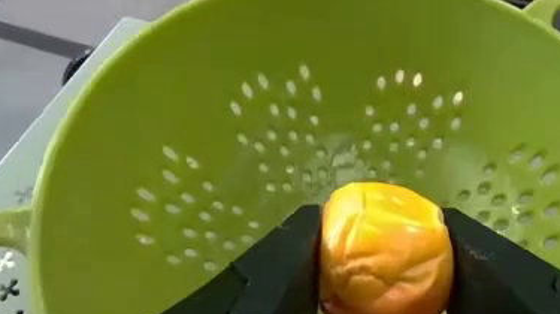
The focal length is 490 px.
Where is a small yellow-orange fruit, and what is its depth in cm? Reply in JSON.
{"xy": [386, 260], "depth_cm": 8.7}
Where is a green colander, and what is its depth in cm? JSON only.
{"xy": [226, 148], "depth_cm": 16.2}
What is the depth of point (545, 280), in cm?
7.1
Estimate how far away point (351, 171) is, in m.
0.189
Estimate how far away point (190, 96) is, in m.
0.148
